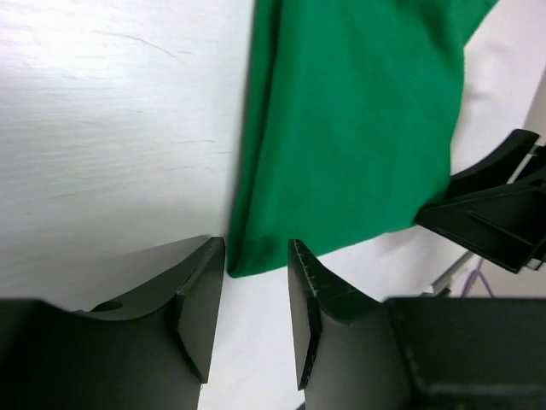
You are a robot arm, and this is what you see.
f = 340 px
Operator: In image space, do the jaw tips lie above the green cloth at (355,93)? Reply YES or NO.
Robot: NO.
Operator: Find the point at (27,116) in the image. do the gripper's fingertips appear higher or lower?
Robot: In the image, the gripper's fingertips appear lower than the point at (27,116).
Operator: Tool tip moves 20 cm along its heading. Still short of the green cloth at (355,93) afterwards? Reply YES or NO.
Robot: NO
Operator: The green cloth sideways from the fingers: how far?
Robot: Taken left-right from the claw, the green cloth is located 5.2 cm to the right.
